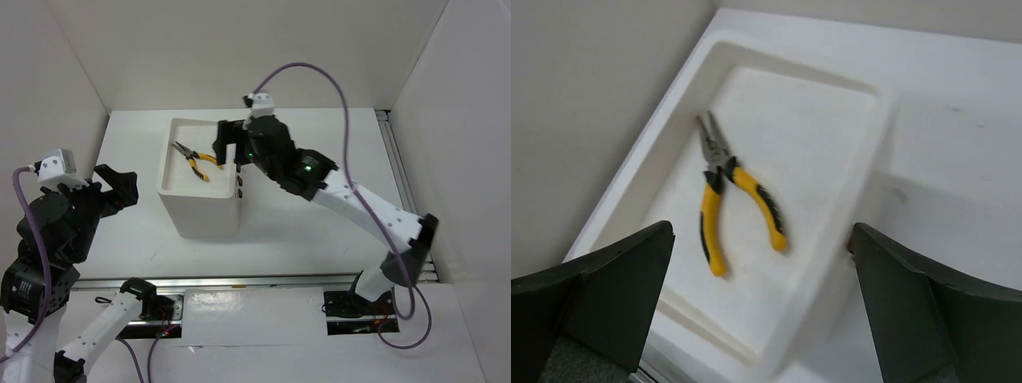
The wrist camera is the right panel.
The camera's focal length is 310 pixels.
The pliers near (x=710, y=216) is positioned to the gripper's left.
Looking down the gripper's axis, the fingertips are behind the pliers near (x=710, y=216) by 72 millimeters.
